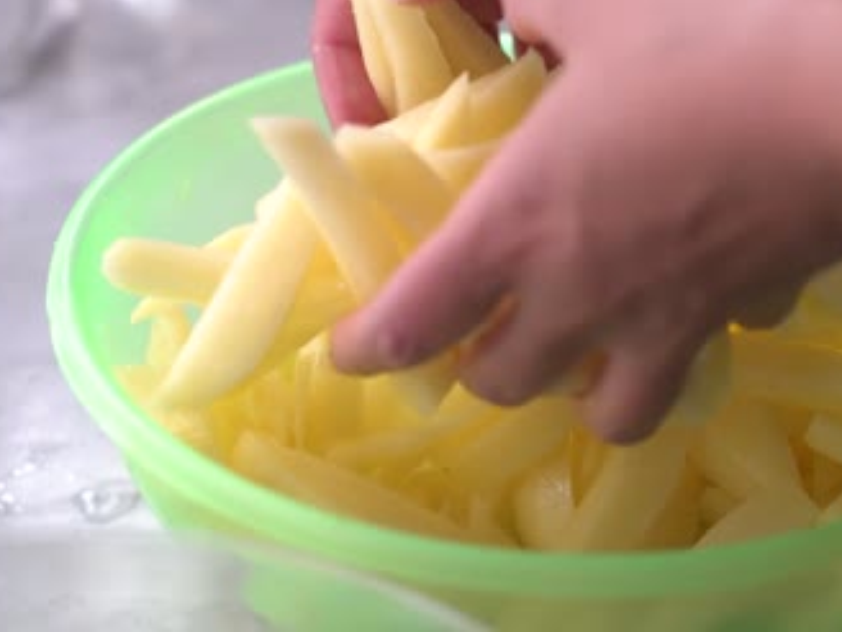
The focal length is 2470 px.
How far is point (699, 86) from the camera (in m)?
0.510
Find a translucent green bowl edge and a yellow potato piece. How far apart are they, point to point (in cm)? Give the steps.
Translucent green bowl edge: at (532, 566), depth ≈ 57.1 cm
Yellow potato piece: at (347, 232), depth ≈ 60.2 cm
Difference in the image plane ≈ 9.0 cm
Depth difference = 60.2 - 57.1 = 3.1 cm
Straight-line distance = √(difference in the image plane² + depth difference²) = √(9.0² + 3.1²) = 9.5 cm
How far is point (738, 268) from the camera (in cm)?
52.6
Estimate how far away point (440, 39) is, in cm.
69.6
